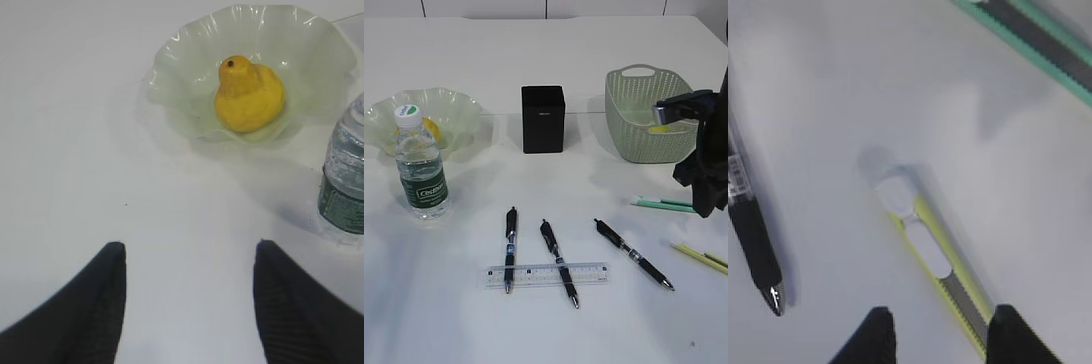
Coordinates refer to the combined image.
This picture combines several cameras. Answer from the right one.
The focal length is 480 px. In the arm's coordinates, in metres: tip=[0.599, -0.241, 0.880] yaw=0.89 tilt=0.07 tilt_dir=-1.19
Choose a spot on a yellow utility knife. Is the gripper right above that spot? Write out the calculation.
Yellow utility knife: pixel (940, 270)
Going straight down, the gripper lands at: (941, 184)
Error right in the image ~ 0.000 m
Error up in the image ~ -0.031 m
Image right, in the arm's axes = (cos(yaw), sin(yaw)) = (cos(0.89), sin(0.89)) = (0.629, 0.777)
Image up, in the arm's axes = (-sin(yaw), cos(yaw)) = (-0.777, 0.629)
Move = error right * image right + error up * image up = 0.000 * (0.629, 0.777) + (-0.031) * (-0.777, 0.629) = (0.024, -0.019) m
New position = tip + move = (0.599, -0.241) + (0.024, -0.019) = (0.623, -0.260) m
Distance to move = sqrt(0.024**2 + (-0.019)**2) = 0.031 m
Lined up (within 0.02 m)? 0.031 >= 0.02, so no
